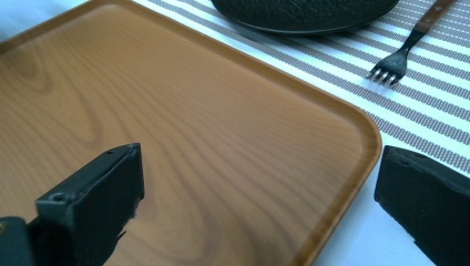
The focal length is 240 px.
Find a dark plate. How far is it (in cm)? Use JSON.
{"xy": [283, 17], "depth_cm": 25.8}
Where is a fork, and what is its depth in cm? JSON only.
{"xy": [387, 72], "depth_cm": 20.8}
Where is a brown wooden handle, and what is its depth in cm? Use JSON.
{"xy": [432, 14], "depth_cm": 23.5}
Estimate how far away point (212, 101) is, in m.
0.204
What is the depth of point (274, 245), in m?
0.135
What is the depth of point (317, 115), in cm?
18.5
